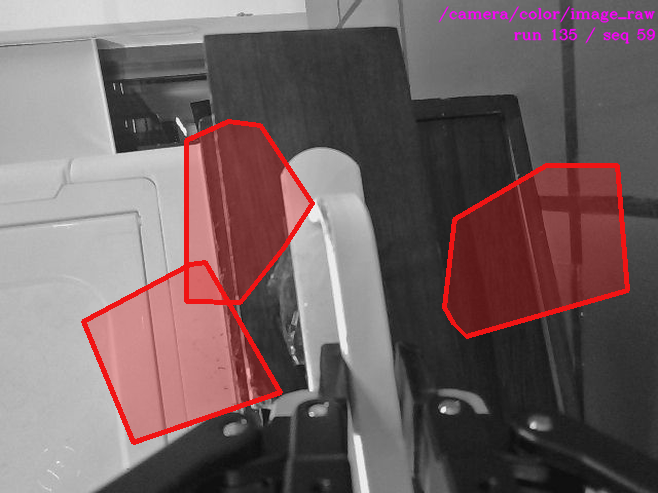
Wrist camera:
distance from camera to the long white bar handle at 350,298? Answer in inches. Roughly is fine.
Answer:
Roughly 6 in.
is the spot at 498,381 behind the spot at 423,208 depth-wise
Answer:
Yes.
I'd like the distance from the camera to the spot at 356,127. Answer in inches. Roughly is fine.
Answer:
Roughly 7 in.
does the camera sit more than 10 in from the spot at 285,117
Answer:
No.
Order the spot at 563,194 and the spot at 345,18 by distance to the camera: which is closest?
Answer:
The spot at 563,194.
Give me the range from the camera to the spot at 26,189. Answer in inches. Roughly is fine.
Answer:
Roughly 10 in.
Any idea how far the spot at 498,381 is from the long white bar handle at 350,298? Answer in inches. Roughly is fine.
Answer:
Roughly 7 in.
